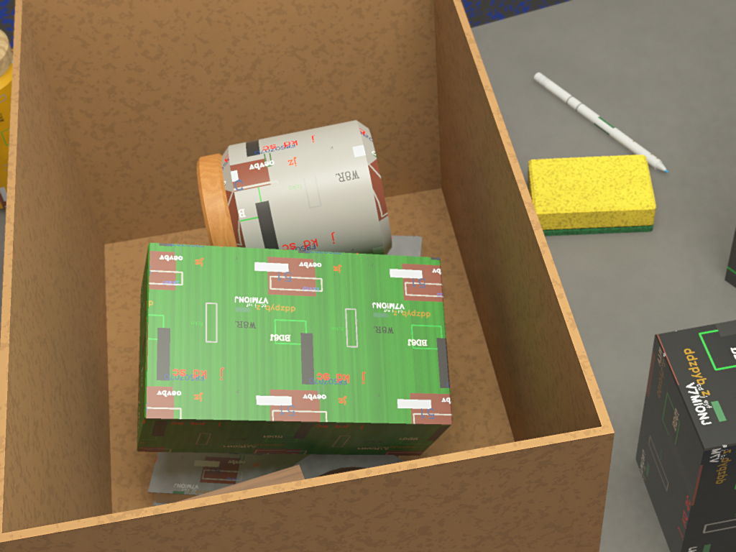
What's the depth to the jar at (297, 192) in millimeters? Leave out the unit. 711
Pixel (205, 506) and the sponge at (592, 195): which one is nearer to the camera? pixel (205, 506)
what is distance between the sponge at (592, 195) and the jar at (297, 192)
In millimeters, please. Leave out the unit. 266
How far is it from the box at (290, 352) over to pixel (243, 40) in millimeters? Leave out the unit. 237
How far away does the box at (290, 352) sit from the point where this was shot in millimeters? Leave out the unit. 676
